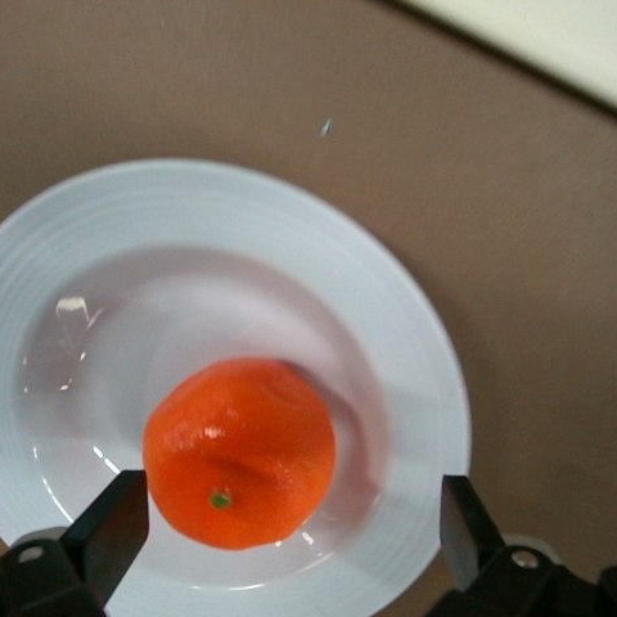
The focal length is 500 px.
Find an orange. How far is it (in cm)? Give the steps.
Pixel: (238, 444)
Edge pixels: (221, 361), (257, 544)
Size in the image = sqrt((257 - 221)**2 + (544 - 361)**2) = 187 px
True size ~ 6.9 cm
Distance = focal length * true size / size in the image = 500 * 6.9 / 187 = 18.4 cm
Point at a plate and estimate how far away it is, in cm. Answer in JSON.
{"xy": [140, 273], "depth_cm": 20.1}
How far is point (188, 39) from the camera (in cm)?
19.1
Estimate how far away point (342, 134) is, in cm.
19.4
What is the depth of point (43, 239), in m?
0.19
